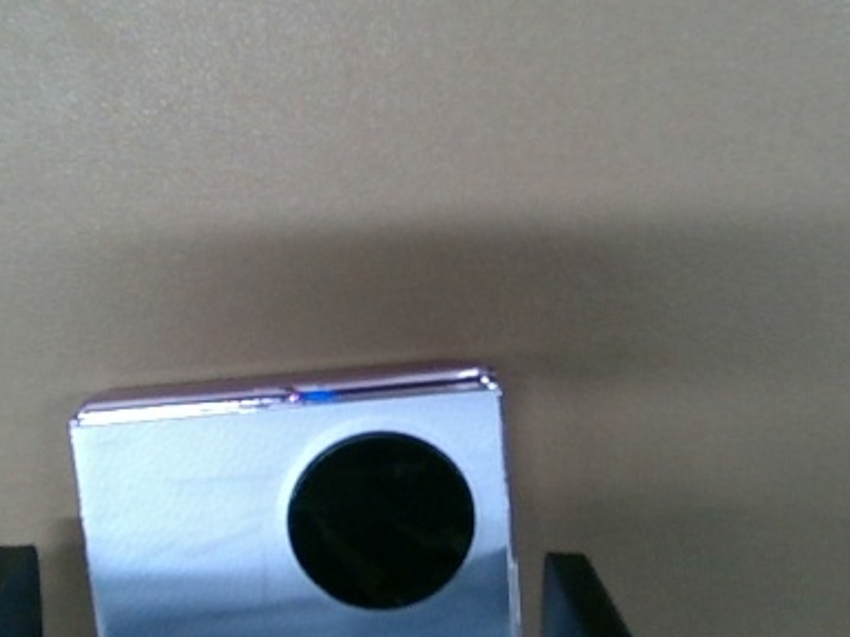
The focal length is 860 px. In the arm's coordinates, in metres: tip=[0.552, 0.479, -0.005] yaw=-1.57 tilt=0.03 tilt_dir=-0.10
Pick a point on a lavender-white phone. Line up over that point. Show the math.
Lavender-white phone: pixel (193, 569)
Where the gripper would land: (299, 573)
Gap right in the picture ≈ -0.017 m
Gap up in the picture ≈ 0.010 m
Picture right, in the arm's axes = (cos(yaw), sin(yaw)) = (cos(-1.57), sin(-1.57)) = (0.001, -1.000)
Picture up, in the arm's axes = (-sin(yaw), cos(yaw)) = (1.000, 0.001)
Move = gap right × picture right + gap up × picture up = -0.017 × (0.001, -1.000) + 0.010 × (1.000, 0.001) = (0.010, 0.017) m
Target = tip + move = (0.552, 0.479) + (0.010, 0.017) = (0.562, 0.496) m
Distance to move = √(0.010² + 0.017²) = 0.01972 m
Lined up before the move (within 0.02 m)? 0.01972 < 0.02, so yes
